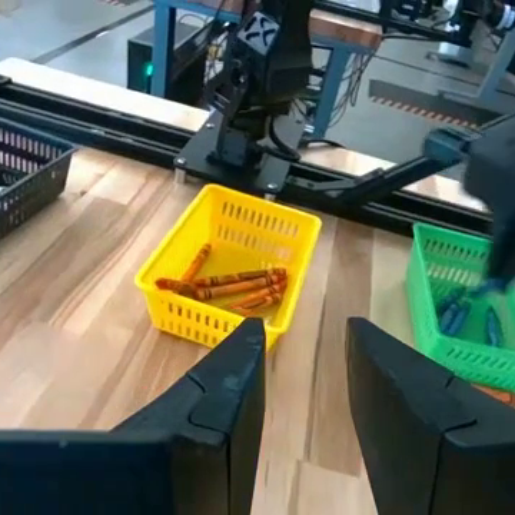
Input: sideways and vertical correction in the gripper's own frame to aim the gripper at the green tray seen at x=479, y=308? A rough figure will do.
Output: 0.20 m to the right / 0.15 m down
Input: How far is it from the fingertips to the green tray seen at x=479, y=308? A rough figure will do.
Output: 0.41 m
